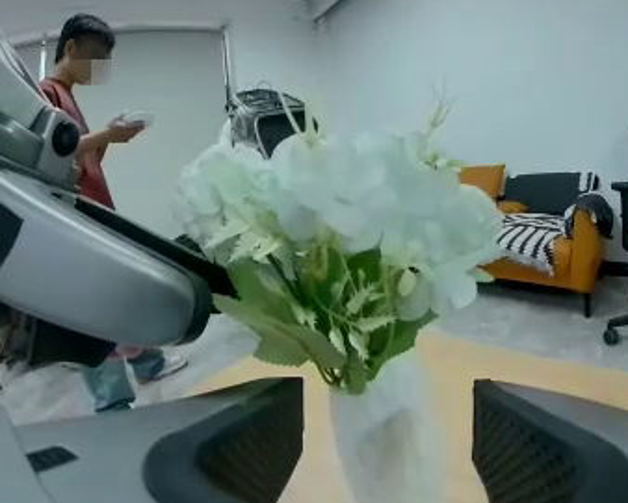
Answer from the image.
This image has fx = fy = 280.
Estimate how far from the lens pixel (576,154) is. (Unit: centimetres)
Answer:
113.5 cm, roughly.
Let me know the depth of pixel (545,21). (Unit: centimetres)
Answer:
I'd estimate 102.6 cm.
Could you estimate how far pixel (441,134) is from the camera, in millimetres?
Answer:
About 1929 mm.
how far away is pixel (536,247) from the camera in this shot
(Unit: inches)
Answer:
Somewhere near 39.0 in.
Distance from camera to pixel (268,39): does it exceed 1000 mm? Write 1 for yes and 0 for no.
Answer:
1
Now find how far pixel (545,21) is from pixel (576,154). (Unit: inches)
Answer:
34.8 in or so.
